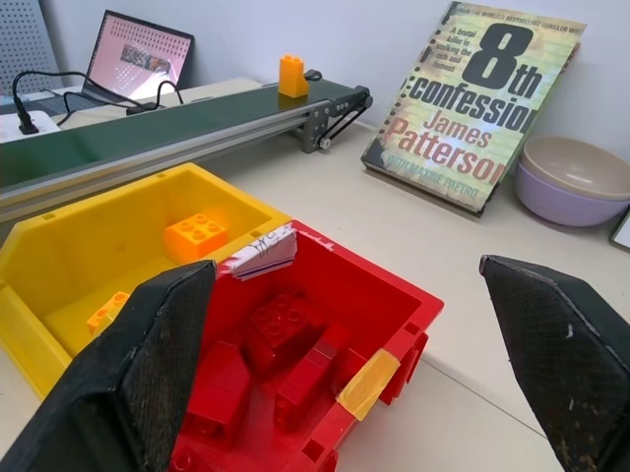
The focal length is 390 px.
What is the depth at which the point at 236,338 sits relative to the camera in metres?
0.259

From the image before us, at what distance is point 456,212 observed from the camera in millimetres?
488

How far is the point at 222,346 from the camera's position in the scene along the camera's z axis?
9.48 inches

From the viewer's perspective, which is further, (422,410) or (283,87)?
(283,87)

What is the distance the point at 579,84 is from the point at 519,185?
6.25 inches

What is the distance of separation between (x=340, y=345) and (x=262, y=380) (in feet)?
0.186

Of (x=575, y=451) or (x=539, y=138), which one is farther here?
(x=539, y=138)

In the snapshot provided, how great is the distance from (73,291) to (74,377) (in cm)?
27.3

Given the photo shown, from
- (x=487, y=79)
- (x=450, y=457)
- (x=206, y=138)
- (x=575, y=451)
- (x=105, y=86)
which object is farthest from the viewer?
(x=105, y=86)

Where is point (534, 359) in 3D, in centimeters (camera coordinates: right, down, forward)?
(4.6, 2.5, 7.9)

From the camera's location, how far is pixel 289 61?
0.531 meters

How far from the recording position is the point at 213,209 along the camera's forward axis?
33.0 cm

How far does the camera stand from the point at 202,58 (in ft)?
2.972

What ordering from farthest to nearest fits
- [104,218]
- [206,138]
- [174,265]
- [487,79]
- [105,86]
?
[105,86]
[487,79]
[206,138]
[174,265]
[104,218]

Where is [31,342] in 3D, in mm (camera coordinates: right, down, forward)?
(-159, 61, 218)

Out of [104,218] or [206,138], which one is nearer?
[104,218]

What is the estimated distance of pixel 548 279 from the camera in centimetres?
7.6

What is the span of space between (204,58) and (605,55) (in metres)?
0.773

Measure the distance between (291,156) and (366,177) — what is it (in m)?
0.112

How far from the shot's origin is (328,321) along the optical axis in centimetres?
27.9

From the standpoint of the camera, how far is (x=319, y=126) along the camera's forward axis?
0.560 metres

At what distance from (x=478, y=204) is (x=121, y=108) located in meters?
0.566

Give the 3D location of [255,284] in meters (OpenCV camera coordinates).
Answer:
(-0.036, 0.032, 0.256)
